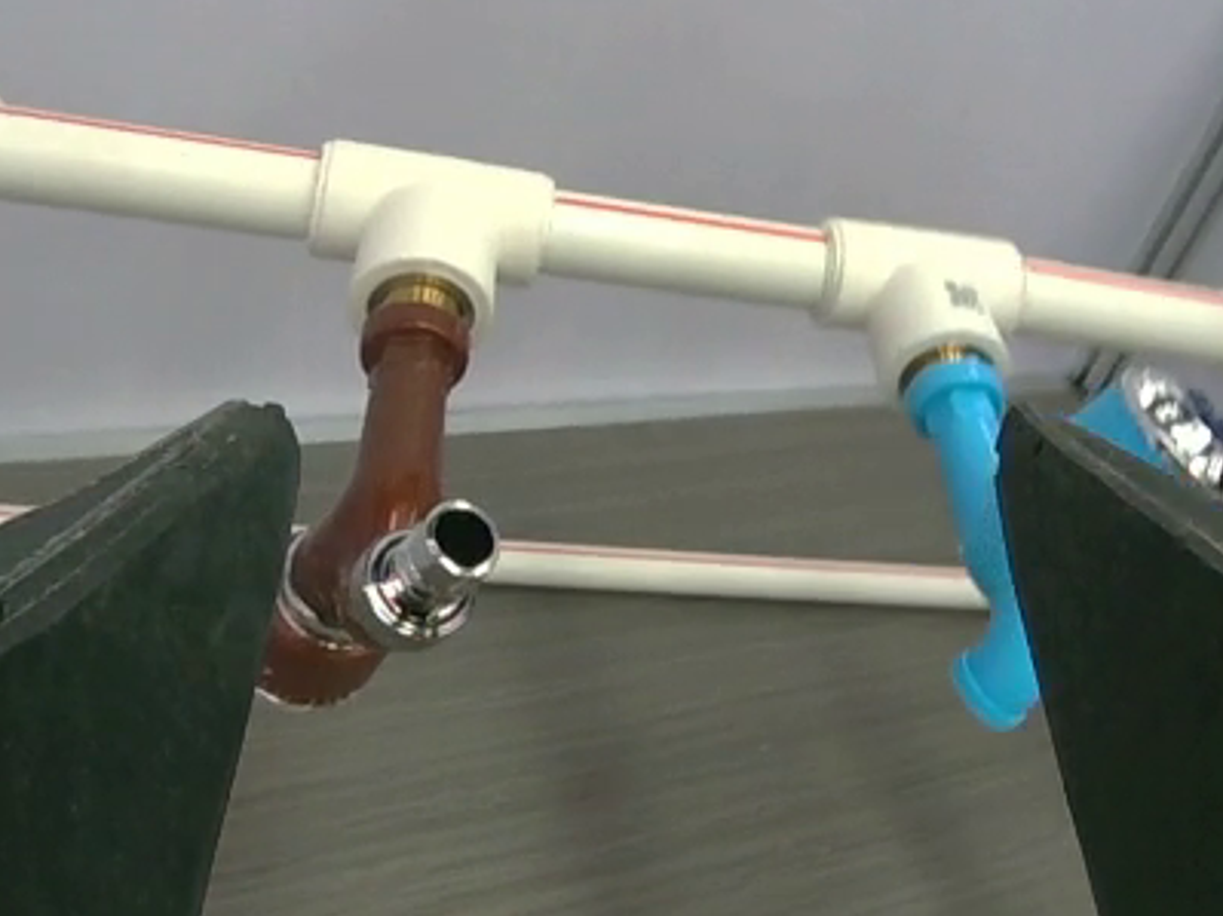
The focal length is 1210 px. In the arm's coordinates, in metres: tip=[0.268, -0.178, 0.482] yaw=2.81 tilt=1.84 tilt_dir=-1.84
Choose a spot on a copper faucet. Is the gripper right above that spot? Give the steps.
Copper faucet: at (381, 580)
Spot straight below the gripper: below the image
Error right in the image ≈ -0.034 m
Error up in the image ≈ 0.046 m
Image right, in the arm's axes = (cos(yaw), sin(yaw)) = (cos(2.81), sin(2.81)) = (-0.946, 0.326)
Image up, in the arm's axes = (-sin(yaw), cos(yaw)) = (-0.326, -0.946)
Move = error right × image right + error up × image up = -0.034 × (-0.946, 0.326) + 0.046 × (-0.326, -0.946) = (0.017, -0.055) m
New position = tip + move = (0.268, -0.178) + (0.017, -0.055) = (0.285, -0.233) m
Length of the move = √(0.017² + (-0.055)²) = 0.058 m
Lined up (within 0.02 m)? 0.058 ≥ 0.02, so no
